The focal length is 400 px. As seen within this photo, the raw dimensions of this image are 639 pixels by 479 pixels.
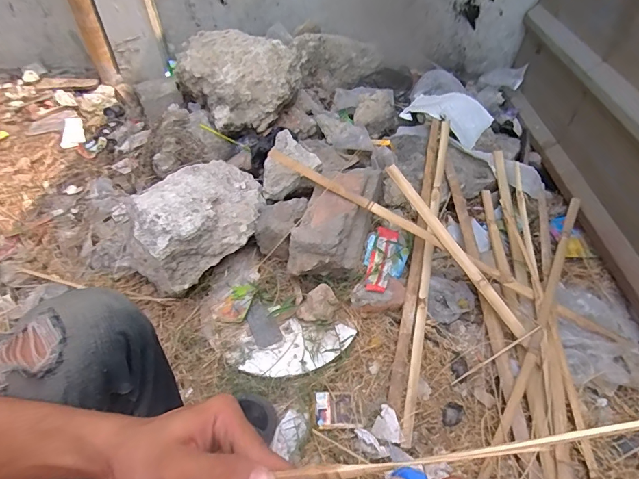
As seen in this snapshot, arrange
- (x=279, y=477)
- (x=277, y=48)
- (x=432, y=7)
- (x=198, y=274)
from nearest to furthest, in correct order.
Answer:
(x=279, y=477), (x=198, y=274), (x=277, y=48), (x=432, y=7)

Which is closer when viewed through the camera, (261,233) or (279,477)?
(279,477)

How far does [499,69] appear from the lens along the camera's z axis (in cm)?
146.4

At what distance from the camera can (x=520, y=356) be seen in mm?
812

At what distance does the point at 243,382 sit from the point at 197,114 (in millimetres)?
776

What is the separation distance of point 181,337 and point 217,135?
0.598 metres

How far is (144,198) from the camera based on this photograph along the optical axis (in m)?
0.882

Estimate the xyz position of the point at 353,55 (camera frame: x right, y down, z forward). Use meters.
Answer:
(0.124, -0.666, 1.439)

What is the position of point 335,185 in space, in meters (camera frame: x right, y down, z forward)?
(0.038, -0.128, 0.950)

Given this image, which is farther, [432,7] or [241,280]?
[432,7]

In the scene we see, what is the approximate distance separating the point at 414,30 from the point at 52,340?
1.457 meters

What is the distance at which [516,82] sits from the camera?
1386mm

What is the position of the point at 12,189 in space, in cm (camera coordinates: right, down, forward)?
(-86.7, -14.2, 113.2)

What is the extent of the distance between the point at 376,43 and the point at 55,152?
1137mm

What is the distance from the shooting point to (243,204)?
0.989 m

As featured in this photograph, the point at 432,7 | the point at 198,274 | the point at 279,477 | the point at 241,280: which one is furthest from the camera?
the point at 432,7

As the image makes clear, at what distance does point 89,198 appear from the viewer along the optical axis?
1136mm

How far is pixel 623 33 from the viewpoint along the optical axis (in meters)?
0.949

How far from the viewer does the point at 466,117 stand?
4.288ft

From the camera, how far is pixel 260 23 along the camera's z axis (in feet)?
4.631

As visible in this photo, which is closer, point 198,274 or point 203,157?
point 198,274

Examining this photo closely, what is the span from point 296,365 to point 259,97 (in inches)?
29.04

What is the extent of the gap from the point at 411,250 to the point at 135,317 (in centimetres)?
70.6
